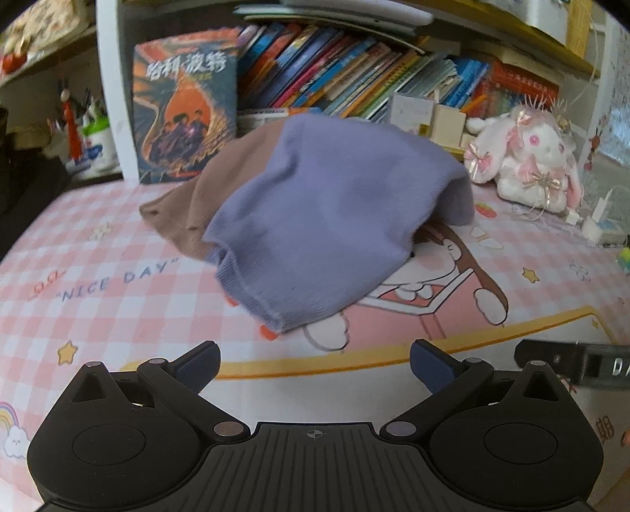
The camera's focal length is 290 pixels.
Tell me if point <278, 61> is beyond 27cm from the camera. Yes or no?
Yes

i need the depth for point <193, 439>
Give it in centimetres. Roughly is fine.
Estimated at 5cm.

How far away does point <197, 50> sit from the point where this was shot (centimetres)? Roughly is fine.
The camera is 29cm from point <197, 50>.

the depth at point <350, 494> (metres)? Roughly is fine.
0.04m from the camera.

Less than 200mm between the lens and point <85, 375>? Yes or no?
Yes

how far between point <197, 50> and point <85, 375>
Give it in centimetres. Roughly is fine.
Straight line: 41cm.

